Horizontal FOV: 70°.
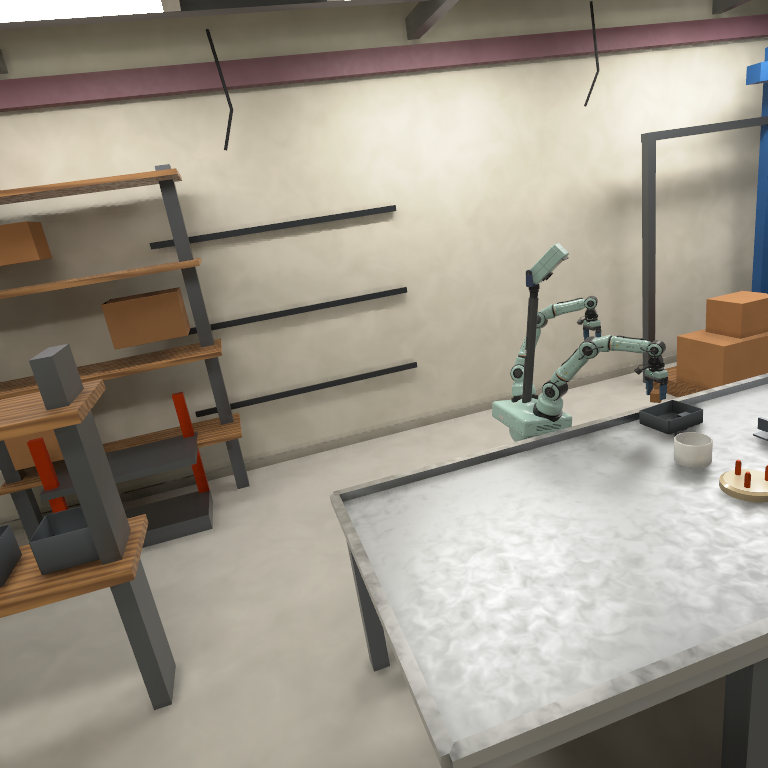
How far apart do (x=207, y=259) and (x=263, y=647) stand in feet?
9.650

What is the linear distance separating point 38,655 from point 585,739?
9.275 ft

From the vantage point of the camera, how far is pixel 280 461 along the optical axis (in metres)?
4.973

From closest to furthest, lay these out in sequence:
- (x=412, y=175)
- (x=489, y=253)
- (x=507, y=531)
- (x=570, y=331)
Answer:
1. (x=507, y=531)
2. (x=412, y=175)
3. (x=489, y=253)
4. (x=570, y=331)

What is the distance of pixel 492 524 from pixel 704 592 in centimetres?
71.4

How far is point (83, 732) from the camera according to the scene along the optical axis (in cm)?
248.5

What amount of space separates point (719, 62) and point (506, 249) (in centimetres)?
274.1

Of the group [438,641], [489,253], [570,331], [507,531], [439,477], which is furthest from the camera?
[570,331]

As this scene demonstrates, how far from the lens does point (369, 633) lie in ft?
8.219

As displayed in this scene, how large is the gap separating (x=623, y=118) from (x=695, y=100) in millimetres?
815

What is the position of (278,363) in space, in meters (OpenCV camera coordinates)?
(-0.918, -0.178, 4.770)

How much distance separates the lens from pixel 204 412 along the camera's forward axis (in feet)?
15.254

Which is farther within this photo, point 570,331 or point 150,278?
point 570,331

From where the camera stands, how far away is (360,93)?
4.400 metres

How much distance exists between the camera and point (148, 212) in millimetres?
4194

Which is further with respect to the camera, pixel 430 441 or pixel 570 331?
pixel 570 331

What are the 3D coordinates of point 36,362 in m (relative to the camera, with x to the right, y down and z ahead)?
(-1.292, -0.080, 2.039)

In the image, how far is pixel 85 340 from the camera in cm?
429.8

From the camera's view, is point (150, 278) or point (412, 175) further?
point (412, 175)

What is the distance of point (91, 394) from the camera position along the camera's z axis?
2.252m

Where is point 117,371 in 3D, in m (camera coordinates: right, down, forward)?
(-1.865, -0.087, 3.837)

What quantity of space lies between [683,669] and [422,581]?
0.778 metres

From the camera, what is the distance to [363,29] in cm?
428.8
